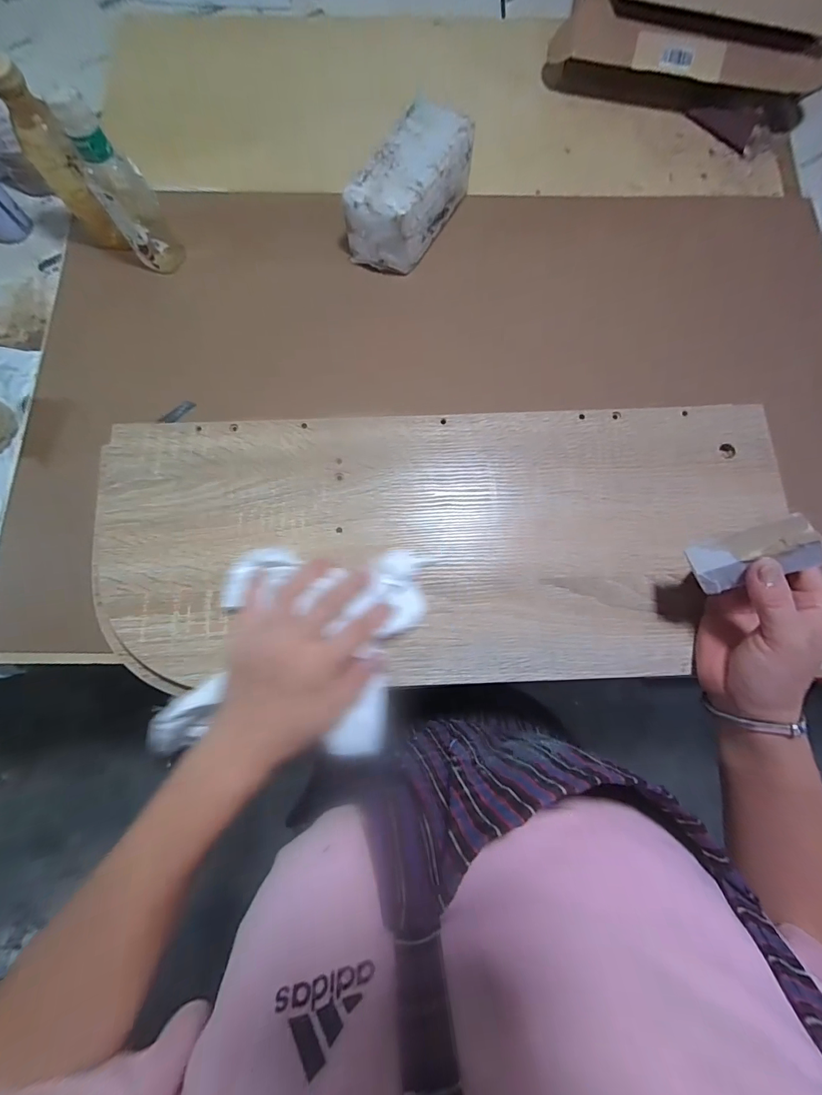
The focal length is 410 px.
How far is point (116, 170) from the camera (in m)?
0.505
